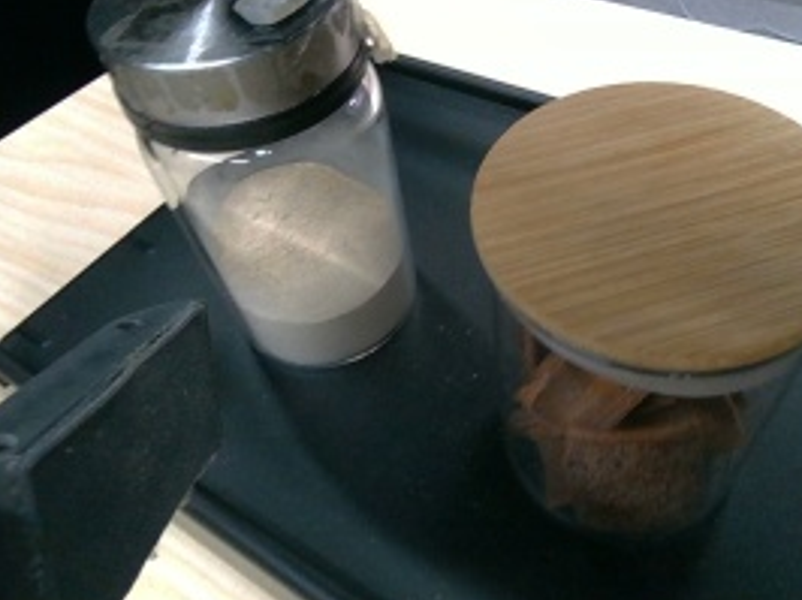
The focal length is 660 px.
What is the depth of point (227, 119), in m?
0.128
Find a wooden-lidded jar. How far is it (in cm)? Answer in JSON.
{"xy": [649, 354], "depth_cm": 9.7}
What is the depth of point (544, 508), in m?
0.169
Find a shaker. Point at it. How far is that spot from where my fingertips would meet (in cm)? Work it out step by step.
Where the fingertips would meet: at (512, 316), depth ≈ 11.2 cm
Shaker: at (260, 143), depth ≈ 13.4 cm
Forward = object depth − fingertip depth = 13.4 − 11.2 = 2.2 cm
Right of the fingertips ≈ -5.0 cm
Down from the fingertips ≈ -3.4 cm
Straight-line distance = √(forward² + right² + down²) = √(2.2² + (-5.0)² + (-3.4)²) = 6.4 cm
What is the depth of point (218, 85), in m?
0.123
